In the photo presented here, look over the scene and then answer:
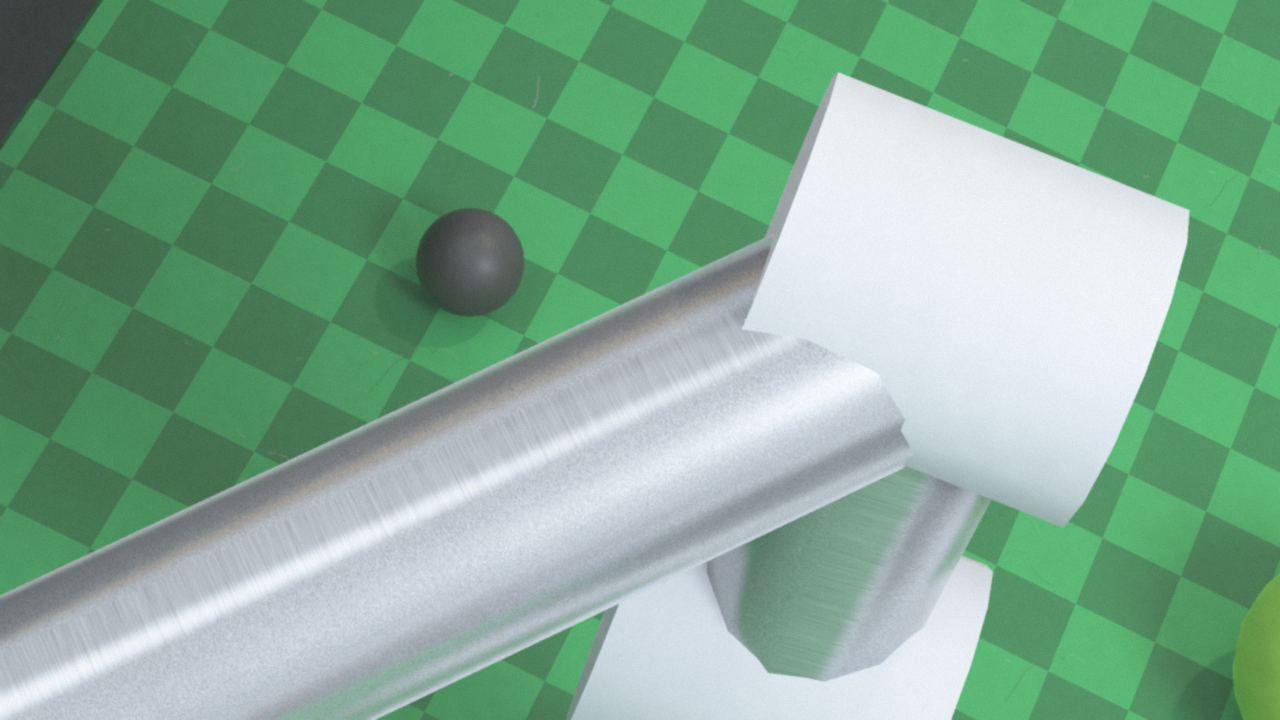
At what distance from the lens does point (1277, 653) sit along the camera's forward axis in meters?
1.185

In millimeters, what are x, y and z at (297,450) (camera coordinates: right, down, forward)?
(-106, 28, 1209)

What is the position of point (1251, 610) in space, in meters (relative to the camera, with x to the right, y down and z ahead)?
(0.190, 0.078, 1.208)

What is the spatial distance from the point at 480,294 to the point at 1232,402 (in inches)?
10.32

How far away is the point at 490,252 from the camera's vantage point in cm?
122.5

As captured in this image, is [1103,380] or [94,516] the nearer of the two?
[1103,380]

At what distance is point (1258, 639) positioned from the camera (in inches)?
47.02

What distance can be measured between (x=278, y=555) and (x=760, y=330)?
118 mm

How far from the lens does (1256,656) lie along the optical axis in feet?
3.914

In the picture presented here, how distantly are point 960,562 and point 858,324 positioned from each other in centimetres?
13.9

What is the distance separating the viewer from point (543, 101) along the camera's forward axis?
1305 mm

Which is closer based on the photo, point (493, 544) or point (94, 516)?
point (493, 544)

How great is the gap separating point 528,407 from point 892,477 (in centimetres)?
9.2

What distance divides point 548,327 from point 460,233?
0.050 meters

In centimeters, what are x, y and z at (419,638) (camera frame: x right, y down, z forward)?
(-4.9, 6.2, 86.3)

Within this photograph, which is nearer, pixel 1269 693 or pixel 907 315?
pixel 907 315

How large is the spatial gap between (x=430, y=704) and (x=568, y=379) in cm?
31.9

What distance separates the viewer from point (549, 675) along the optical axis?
3.890ft

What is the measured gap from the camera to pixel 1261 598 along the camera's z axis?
120.7 cm

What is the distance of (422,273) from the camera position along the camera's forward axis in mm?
1233

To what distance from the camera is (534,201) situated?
1.282 meters
